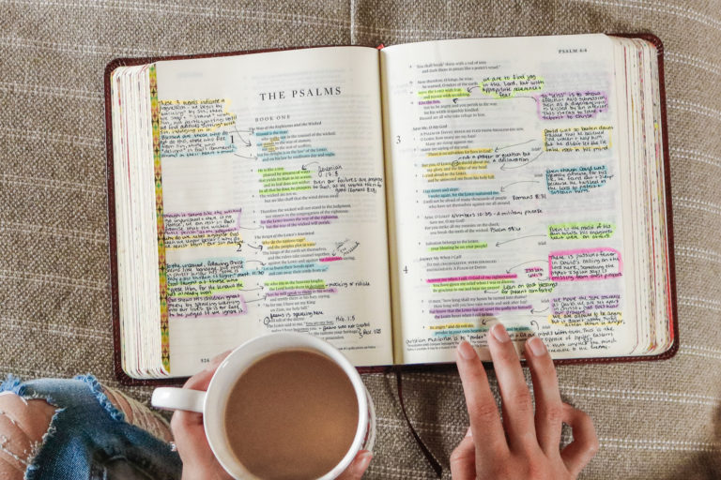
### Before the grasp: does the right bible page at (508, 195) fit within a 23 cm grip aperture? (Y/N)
Y

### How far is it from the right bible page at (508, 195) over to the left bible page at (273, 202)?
About 13.3 cm.

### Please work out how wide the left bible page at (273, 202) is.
roughly 12.7 cm

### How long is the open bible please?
close to 31.8 cm

